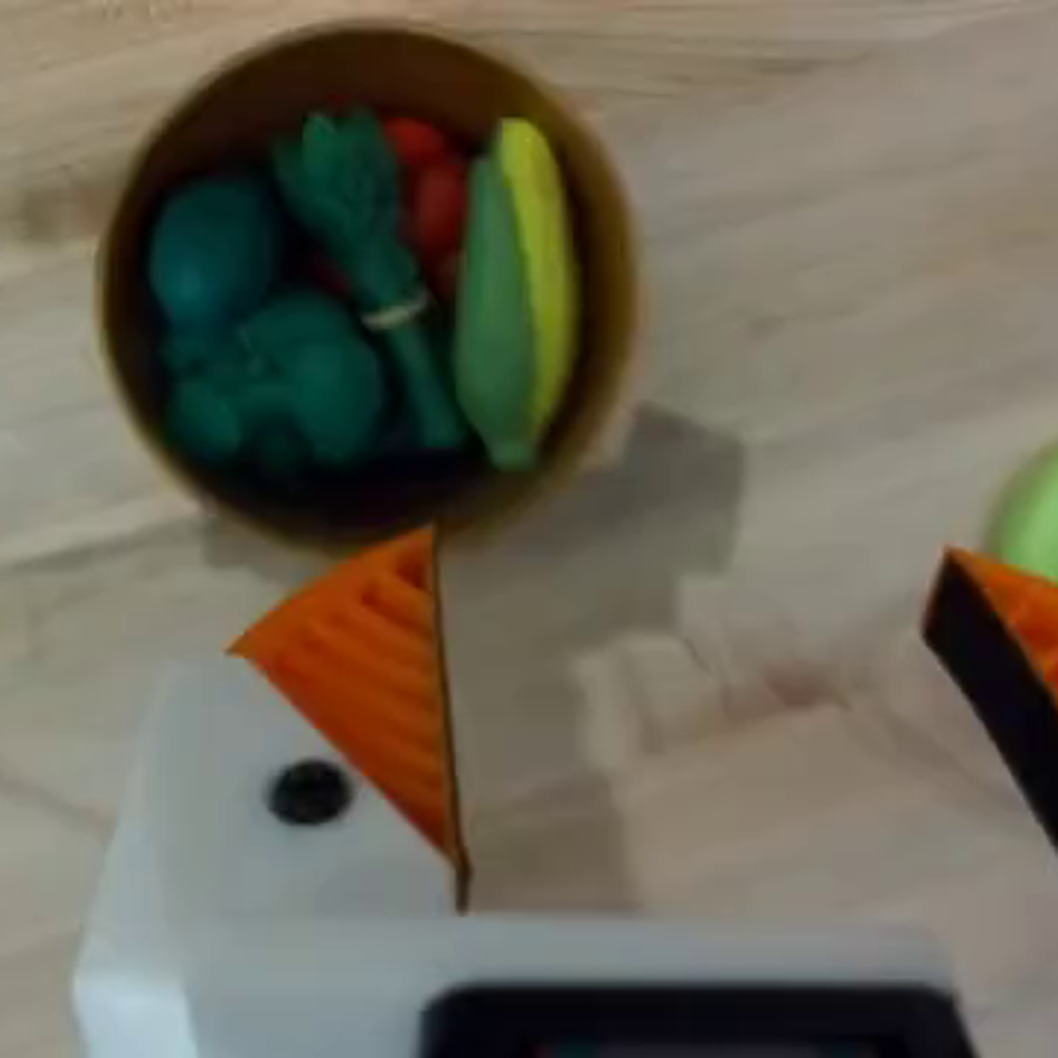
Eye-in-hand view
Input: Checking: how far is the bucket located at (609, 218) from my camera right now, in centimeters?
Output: The depth is 29.5 centimeters.
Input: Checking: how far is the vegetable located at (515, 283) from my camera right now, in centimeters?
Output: The depth is 28.5 centimeters.
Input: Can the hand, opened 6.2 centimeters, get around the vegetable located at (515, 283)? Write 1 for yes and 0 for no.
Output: 1
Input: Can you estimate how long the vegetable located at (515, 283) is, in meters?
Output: 0.096 meters, roughly.
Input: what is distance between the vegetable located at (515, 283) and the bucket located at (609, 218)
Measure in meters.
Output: I get 0.035 meters.
